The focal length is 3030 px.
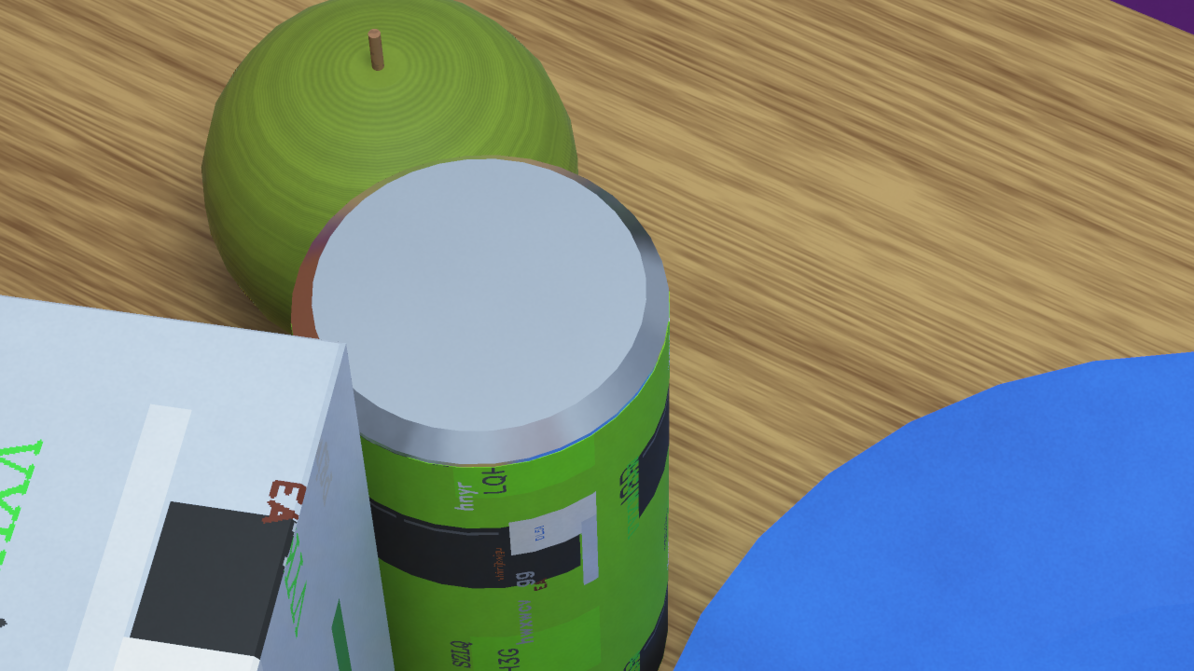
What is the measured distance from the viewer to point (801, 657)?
605 millimetres

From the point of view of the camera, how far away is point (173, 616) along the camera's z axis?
1.451 ft

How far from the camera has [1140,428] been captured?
63.3cm

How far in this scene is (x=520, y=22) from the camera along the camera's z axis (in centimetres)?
71.9

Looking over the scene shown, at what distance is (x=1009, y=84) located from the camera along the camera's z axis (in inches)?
27.79

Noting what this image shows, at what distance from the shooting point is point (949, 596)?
61.7cm

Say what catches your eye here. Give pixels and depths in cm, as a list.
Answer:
- can (505,412): 51.0 cm

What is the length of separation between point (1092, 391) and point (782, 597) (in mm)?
82

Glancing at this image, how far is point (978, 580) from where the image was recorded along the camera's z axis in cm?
61.9

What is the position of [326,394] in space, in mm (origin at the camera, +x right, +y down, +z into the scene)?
(-41, 9, 464)

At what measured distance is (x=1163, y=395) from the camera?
2.085ft

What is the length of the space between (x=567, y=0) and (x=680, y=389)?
0.375ft

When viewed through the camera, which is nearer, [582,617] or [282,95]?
[582,617]

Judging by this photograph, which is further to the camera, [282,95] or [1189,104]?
[1189,104]

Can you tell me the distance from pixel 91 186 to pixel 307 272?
17.7 centimetres

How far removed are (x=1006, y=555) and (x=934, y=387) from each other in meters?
0.051

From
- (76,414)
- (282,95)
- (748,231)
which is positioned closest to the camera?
(76,414)

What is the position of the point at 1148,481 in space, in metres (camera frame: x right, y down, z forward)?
(0.115, 0.030, 0.630)
